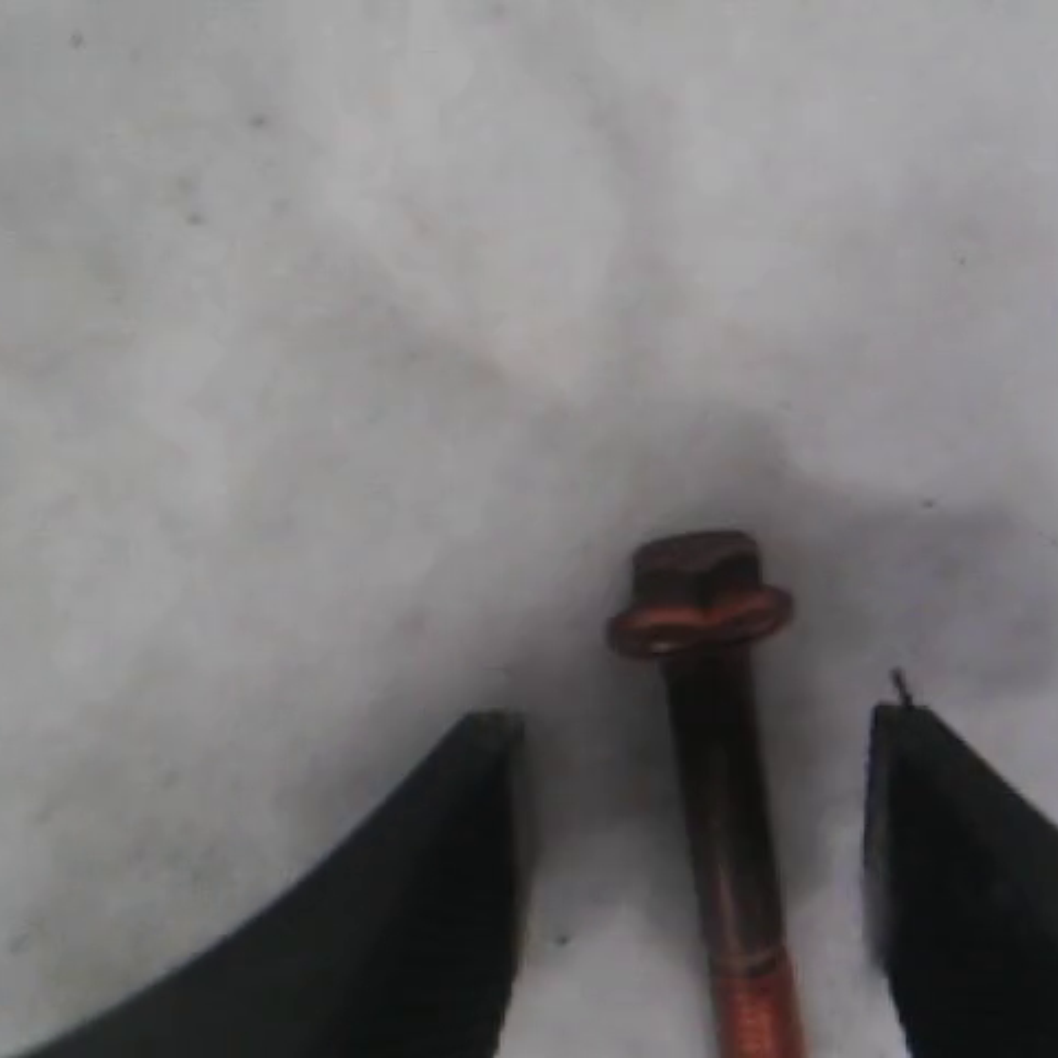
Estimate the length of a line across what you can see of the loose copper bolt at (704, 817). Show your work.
True size ~ 5.1 cm
Opposite edges: (697, 533), (708, 973)
Size in pixels = sqrt((708 - 697)**2 + (973 - 533)**2) = 440 px
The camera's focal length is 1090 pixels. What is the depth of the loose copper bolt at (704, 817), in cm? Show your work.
Distance from the camera = focal length * true size / size in pixels = 1090 * 5.1 / 440 = 12.6 cm
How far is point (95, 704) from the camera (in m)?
0.11
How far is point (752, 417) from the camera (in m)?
0.13
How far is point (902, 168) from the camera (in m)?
0.13
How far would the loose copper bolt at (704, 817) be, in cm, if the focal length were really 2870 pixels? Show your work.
Distance from the camera = focal length * true size / size in pixels = 2870 * 5.1 / 440 = 33.3 cm
